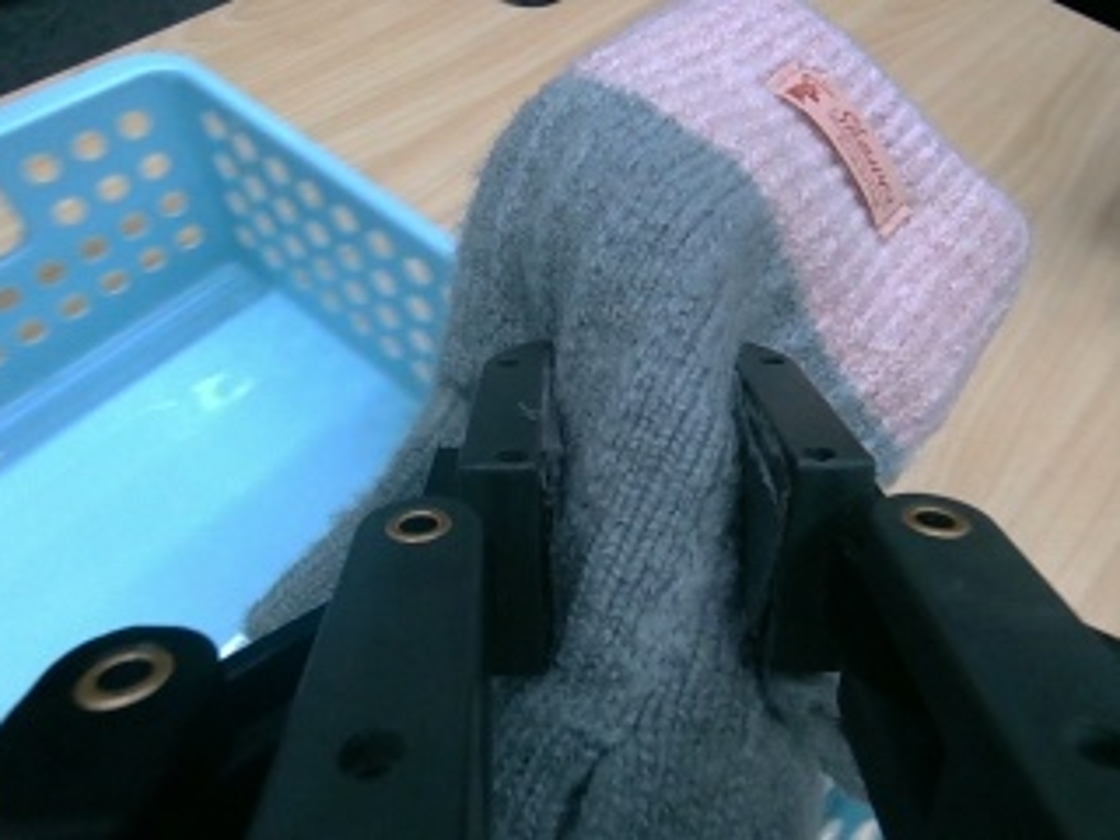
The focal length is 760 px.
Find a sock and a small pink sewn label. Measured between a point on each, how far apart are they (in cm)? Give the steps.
Sock: pixel (670, 236), depth ~ 9.7 cm
Small pink sewn label: pixel (799, 85), depth ~ 11.5 cm
Difference across the image ~ 3.5 cm
Depth difference = 11.5 - 9.7 = 1.8 cm
Total distance = sqrt(difference across the image**2 + depth difference**2) = sqrt(3.5**2 + 1.8**2) = 3.9 cm
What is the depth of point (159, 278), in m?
0.267
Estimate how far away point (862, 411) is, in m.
0.111
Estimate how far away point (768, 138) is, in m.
0.108
